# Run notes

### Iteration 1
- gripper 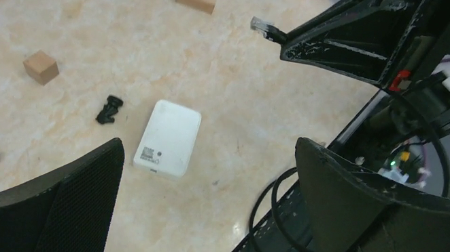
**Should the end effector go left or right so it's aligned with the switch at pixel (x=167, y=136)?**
Left

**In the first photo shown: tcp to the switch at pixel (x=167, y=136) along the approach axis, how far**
14.6 cm


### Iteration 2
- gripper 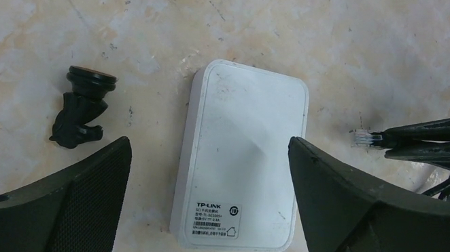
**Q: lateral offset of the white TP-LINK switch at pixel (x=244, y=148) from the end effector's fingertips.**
Right: 1.9 cm


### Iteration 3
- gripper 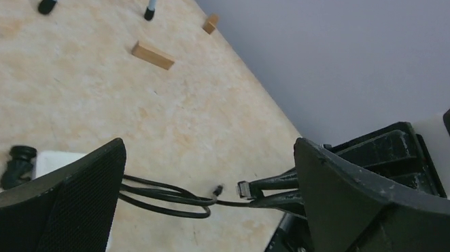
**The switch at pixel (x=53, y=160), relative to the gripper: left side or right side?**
Left

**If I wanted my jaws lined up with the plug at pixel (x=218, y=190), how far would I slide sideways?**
Right: 1.3 cm

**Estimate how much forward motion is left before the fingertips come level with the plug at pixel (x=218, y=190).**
11.1 cm


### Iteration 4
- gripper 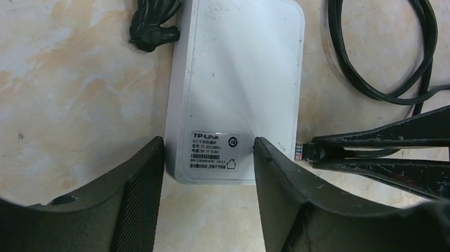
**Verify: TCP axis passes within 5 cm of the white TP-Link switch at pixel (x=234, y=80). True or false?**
True


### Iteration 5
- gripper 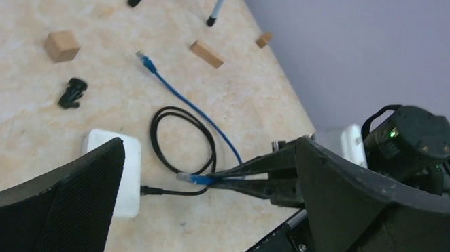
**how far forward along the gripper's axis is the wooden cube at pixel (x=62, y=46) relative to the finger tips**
22.1 cm


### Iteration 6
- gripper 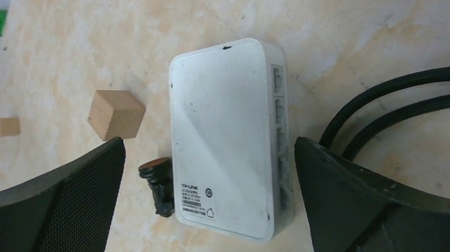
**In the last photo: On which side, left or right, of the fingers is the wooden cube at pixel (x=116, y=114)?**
Left

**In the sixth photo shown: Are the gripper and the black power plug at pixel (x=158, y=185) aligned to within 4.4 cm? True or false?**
False

